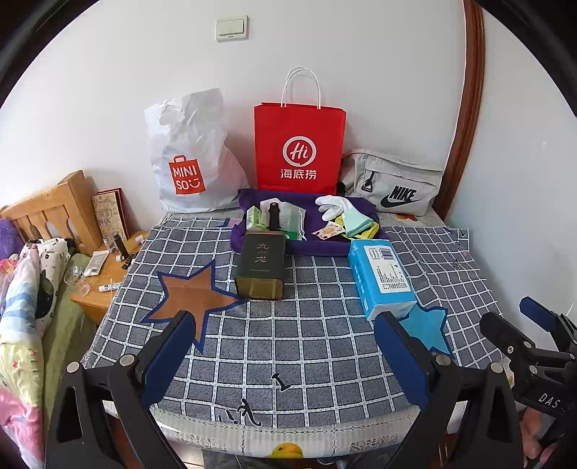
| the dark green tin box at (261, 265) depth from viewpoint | 14.4 in |
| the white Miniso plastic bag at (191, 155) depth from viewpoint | 17.1 in |
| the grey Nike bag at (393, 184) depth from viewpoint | 22.3 in |
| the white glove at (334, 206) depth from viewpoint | 21.6 in |
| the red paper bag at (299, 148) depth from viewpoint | 20.5 in |
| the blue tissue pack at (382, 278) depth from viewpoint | 14.2 in |
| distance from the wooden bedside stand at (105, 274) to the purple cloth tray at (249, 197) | 23.5 in |
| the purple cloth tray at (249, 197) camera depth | 22.6 in |
